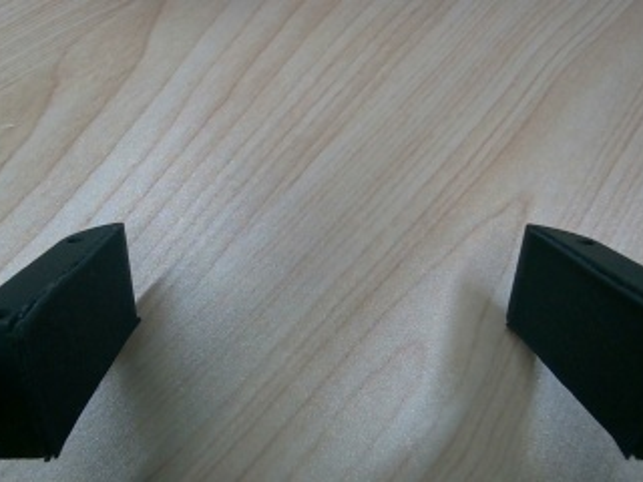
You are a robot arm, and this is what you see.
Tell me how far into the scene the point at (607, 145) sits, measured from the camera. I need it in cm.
12.8 cm.
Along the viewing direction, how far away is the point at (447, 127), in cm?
12.7 cm.
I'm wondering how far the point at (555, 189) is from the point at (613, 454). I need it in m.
0.063 m.
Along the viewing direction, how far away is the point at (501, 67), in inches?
5.5 in.
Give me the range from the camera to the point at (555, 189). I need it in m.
0.120 m.
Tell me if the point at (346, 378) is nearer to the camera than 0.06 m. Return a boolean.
False
